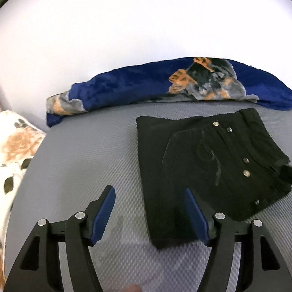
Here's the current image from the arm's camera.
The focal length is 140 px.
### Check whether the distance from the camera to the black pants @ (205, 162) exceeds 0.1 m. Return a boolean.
True

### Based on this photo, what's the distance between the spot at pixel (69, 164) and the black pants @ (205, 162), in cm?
27.5 cm.

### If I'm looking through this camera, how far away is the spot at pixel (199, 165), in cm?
19.3 cm.

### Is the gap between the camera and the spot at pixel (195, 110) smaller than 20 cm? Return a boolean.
False

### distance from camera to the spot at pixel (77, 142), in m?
0.320 m.

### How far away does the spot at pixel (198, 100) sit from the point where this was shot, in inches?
13.9 in.

